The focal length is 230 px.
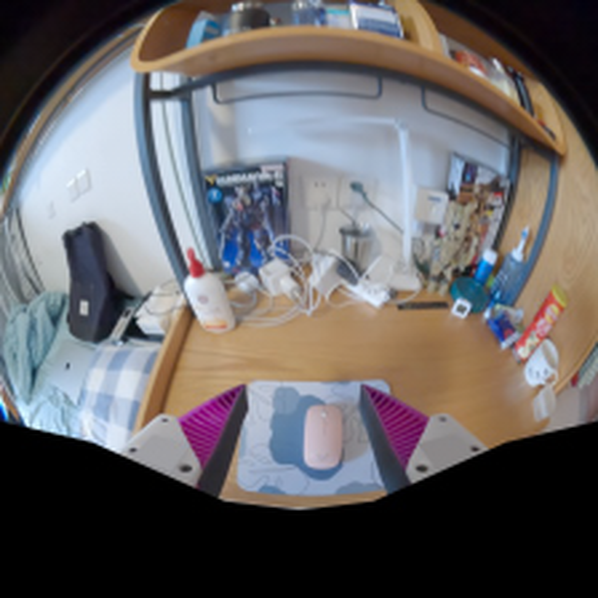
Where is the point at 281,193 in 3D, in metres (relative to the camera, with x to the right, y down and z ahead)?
(-0.039, -0.231, 0.479)

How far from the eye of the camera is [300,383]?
414 mm

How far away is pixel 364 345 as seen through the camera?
0.468 m

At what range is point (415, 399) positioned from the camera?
0.369 meters

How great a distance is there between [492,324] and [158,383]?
0.805 m

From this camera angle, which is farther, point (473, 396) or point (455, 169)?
point (455, 169)

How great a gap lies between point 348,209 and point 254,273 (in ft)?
0.992

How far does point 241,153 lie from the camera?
1.571 feet

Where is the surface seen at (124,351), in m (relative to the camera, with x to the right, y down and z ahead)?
(-0.508, 0.153, 0.520)

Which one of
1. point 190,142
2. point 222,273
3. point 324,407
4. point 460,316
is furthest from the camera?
point 222,273

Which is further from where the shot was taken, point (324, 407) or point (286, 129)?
point (286, 129)

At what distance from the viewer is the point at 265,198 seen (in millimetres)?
487

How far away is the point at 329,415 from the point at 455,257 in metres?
0.548

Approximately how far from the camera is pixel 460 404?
1.120ft

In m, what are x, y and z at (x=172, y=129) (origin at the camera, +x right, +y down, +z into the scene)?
(-0.330, -0.438, 0.409)

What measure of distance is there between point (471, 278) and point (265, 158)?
0.654 metres

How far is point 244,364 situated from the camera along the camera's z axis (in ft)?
1.473

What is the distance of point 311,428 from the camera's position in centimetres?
31.5

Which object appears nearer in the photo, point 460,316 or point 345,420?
point 345,420

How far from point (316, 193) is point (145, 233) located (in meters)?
0.578

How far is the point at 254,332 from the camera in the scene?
50.8 centimetres

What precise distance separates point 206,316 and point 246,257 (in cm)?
20.6

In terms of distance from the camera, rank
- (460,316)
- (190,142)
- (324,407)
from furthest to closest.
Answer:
(460,316) → (190,142) → (324,407)
